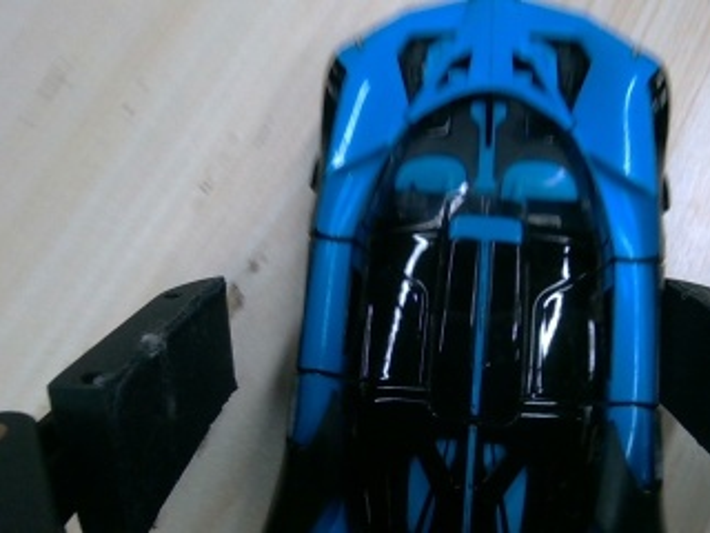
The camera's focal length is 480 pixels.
From the viewpoint of this photo, the surface at (34,67) is 15 cm away.
Between the surface at (27,192) and the surface at (389,127), the one that comes first in depth is the surface at (389,127).
The camera depth at the surface at (338,136) is 8 cm.
The segment joining the surface at (27,192) and the surface at (178,276) has a length of 5 cm.
Of the surface at (178,276) and the surface at (518,63), the one sitting further away is the surface at (178,276).
